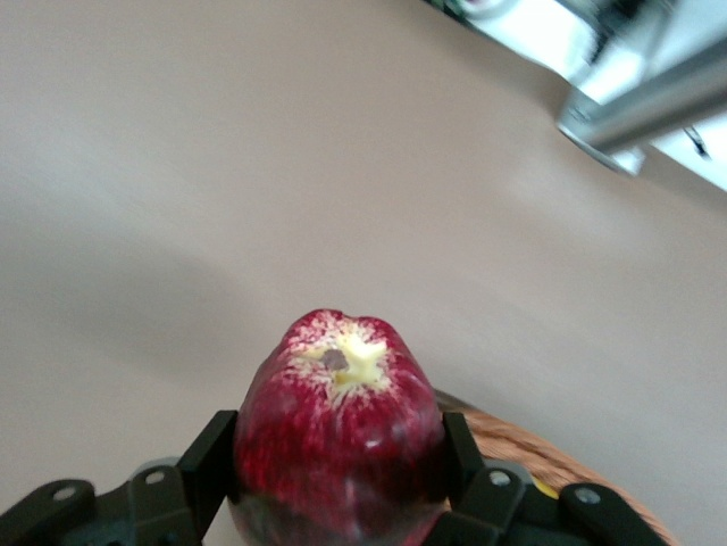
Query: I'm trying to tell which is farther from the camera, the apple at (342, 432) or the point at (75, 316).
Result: The point at (75, 316).
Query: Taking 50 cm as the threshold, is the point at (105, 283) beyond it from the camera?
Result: No.
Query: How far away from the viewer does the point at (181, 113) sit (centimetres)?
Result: 32.3 cm, roughly.
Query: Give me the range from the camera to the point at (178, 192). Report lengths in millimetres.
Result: Roughly 322 mm.
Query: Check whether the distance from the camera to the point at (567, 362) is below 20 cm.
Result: No.
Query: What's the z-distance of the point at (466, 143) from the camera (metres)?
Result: Depth: 0.362 m.
